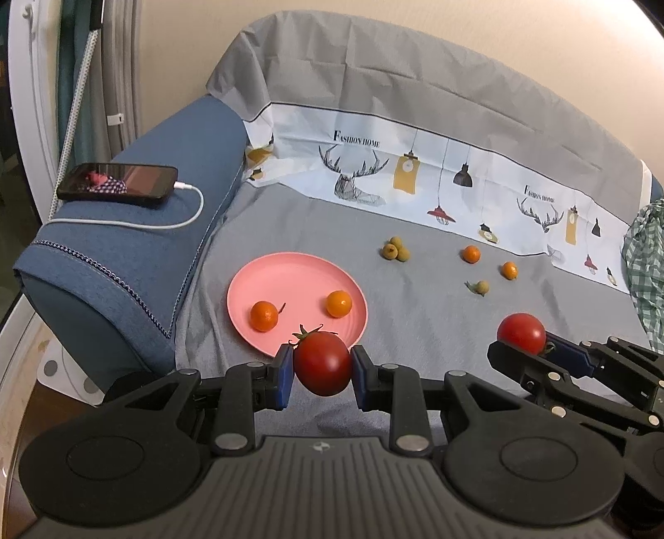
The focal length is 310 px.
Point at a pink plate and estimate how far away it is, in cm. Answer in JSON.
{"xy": [296, 279], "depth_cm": 47.8}
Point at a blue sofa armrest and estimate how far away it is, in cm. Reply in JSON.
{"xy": [109, 289], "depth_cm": 23.8}
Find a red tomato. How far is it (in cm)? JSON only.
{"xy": [522, 330], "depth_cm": 15.1}
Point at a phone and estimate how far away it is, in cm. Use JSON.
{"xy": [109, 182], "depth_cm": 30.0}
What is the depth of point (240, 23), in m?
0.665
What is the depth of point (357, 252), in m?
0.570
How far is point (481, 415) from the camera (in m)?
0.066
